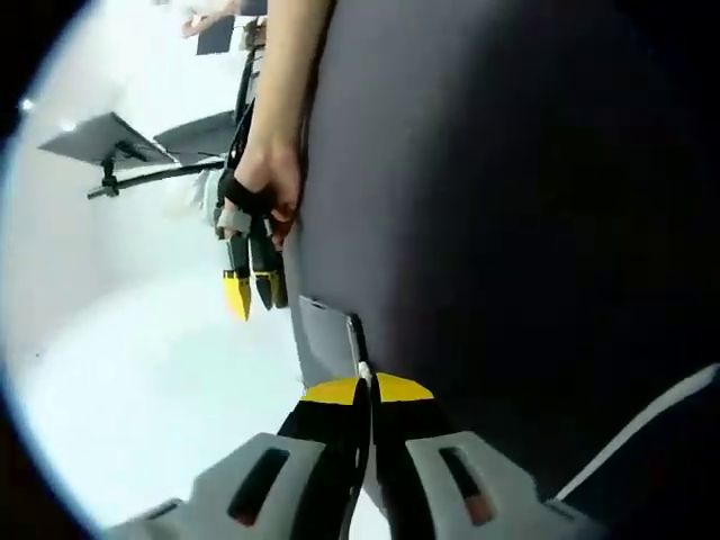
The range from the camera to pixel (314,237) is 24.9 cm.
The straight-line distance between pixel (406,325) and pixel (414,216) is 5.5 cm.
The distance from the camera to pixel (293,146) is 21.3 cm.
